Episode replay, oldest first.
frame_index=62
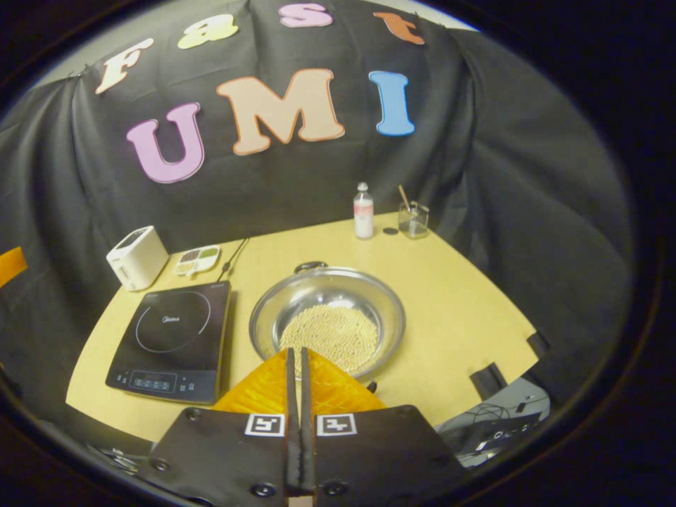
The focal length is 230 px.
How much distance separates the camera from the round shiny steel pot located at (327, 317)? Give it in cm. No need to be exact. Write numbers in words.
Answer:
Forty-four centimetres.
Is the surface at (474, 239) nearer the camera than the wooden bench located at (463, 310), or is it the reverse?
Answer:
The wooden bench located at (463, 310).
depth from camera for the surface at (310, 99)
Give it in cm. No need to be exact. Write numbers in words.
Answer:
Fifty-six centimetres.
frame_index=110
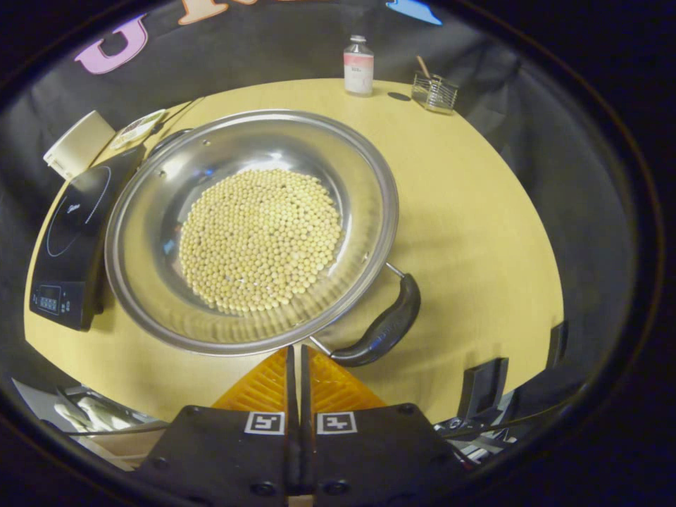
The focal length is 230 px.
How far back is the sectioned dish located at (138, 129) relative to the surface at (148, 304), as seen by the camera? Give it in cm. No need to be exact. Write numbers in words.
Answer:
Seventeen centimetres.
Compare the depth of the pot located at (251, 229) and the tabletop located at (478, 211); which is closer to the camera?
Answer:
The pot.
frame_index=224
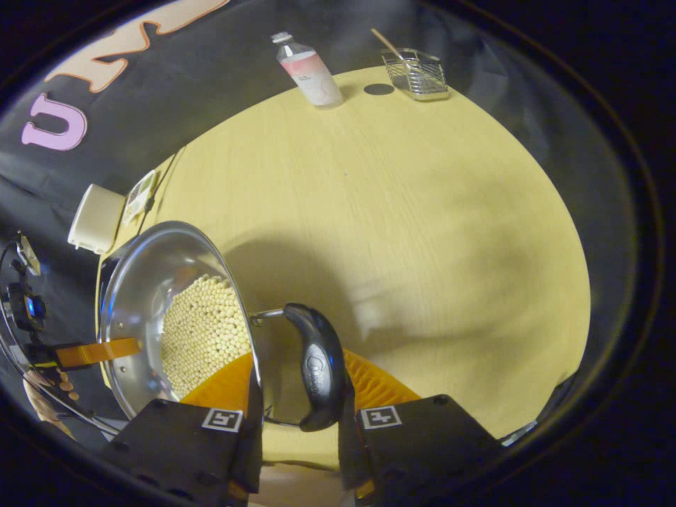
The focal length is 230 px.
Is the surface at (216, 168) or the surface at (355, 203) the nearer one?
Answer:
The surface at (355, 203).
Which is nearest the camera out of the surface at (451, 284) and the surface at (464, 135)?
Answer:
The surface at (451, 284).
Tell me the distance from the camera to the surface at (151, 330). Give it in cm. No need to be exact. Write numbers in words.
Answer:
Twenty centimetres.
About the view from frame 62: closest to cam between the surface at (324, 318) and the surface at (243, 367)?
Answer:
The surface at (243, 367).
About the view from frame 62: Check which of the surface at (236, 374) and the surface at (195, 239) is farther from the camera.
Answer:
The surface at (195, 239).
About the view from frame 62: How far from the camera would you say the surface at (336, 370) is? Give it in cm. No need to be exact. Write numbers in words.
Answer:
Eleven centimetres.
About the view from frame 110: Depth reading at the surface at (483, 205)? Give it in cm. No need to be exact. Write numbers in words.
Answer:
Twenty-seven centimetres.
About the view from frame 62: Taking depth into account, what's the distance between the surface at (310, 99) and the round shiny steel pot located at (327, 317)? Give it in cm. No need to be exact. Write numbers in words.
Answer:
Seventy-two centimetres.
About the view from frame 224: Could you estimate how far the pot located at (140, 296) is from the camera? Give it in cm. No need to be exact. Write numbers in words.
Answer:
Twenty centimetres.
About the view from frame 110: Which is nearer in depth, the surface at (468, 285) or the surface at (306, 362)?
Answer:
The surface at (306, 362).
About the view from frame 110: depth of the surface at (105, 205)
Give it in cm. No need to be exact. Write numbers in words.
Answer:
Eighteen centimetres.
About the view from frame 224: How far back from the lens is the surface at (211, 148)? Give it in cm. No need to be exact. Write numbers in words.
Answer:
Forty centimetres.
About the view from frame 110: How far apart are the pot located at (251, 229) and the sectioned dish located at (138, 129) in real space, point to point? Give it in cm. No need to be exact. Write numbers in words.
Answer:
Fifty-two centimetres.
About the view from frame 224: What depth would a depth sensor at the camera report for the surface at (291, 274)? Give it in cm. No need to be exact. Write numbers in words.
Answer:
Twenty-five centimetres.
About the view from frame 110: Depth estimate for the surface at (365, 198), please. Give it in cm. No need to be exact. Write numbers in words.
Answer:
Twenty centimetres.
